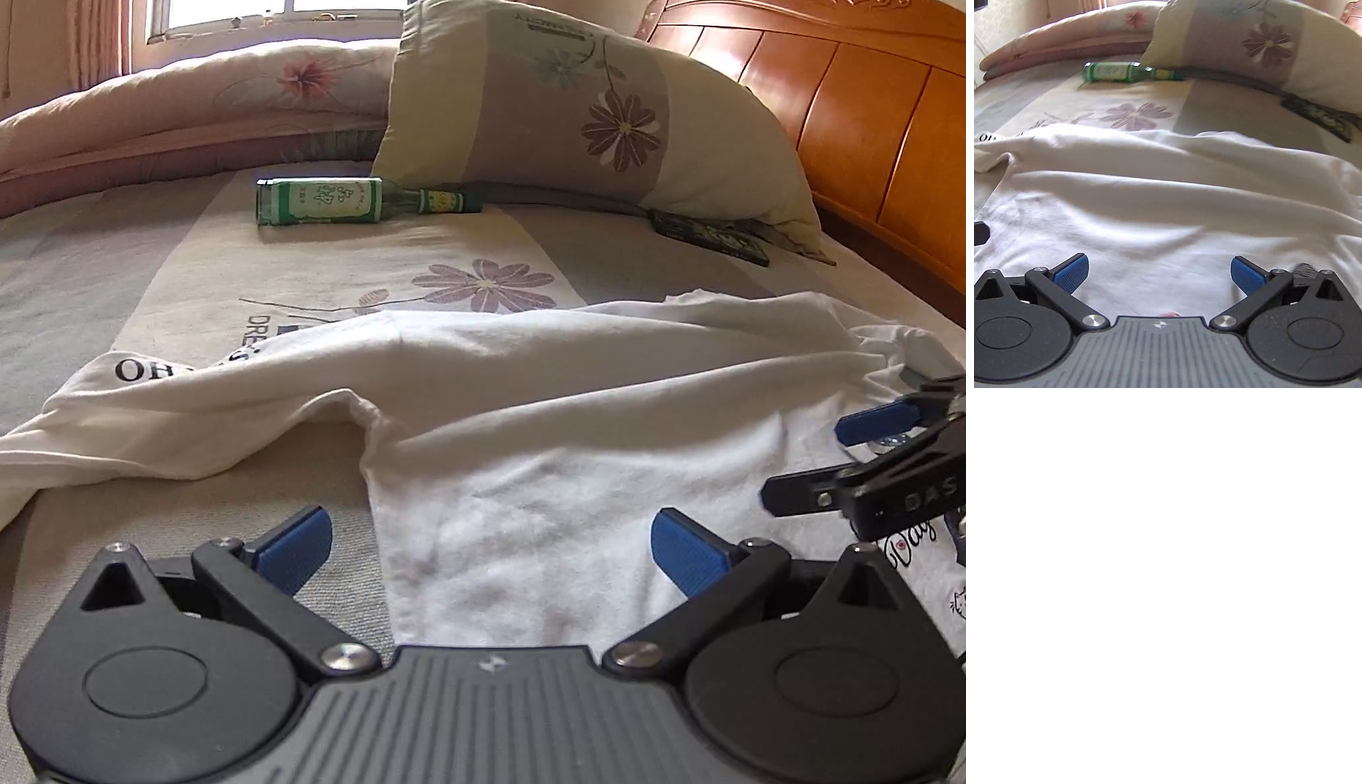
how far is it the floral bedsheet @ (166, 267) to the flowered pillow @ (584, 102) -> approx. 48.6 centimeters
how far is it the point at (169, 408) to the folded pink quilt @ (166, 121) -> approx. 65.3 centimeters
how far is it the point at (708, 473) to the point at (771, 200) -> approx. 56.7 centimeters
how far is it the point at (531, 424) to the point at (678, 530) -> approx. 11.8 centimeters
